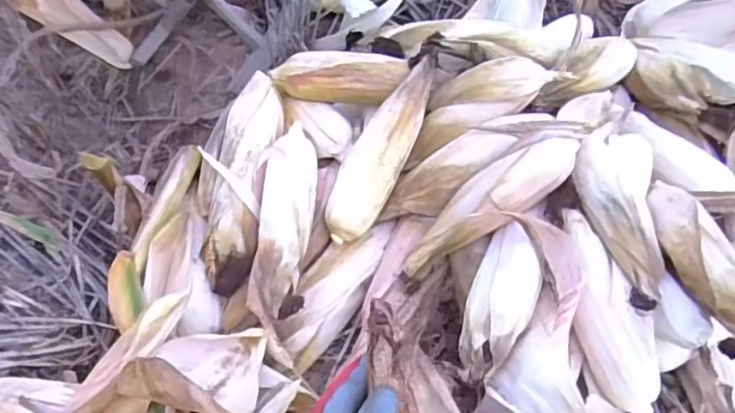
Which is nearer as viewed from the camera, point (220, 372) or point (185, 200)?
point (220, 372)

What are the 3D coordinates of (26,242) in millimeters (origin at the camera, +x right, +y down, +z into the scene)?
(-416, 43, 780)

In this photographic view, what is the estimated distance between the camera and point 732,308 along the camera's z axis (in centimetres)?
57.4

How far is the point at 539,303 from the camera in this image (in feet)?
2.173

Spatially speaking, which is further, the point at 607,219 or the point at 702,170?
the point at 702,170

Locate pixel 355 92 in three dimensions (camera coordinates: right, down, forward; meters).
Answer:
(-0.015, -0.140, 0.789)

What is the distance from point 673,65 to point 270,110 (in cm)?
54.4

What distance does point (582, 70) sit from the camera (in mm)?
809

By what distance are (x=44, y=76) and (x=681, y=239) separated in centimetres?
81.8

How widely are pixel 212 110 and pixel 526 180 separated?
1.622ft

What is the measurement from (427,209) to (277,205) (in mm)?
169

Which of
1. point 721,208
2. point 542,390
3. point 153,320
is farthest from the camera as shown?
point 721,208

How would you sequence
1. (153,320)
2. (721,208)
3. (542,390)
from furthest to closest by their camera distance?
(721,208), (153,320), (542,390)

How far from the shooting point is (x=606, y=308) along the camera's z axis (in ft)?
2.064

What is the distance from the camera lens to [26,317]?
2.425ft

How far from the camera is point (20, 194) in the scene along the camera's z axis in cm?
78.8

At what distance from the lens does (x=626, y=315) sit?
0.624 metres

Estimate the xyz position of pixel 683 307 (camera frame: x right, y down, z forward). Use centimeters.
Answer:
(30.2, 9.6, 61.4)

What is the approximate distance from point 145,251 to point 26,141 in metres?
0.268

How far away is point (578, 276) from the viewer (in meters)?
0.633

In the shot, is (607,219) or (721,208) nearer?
(607,219)

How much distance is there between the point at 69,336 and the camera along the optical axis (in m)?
0.733

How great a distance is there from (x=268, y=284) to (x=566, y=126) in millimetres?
358
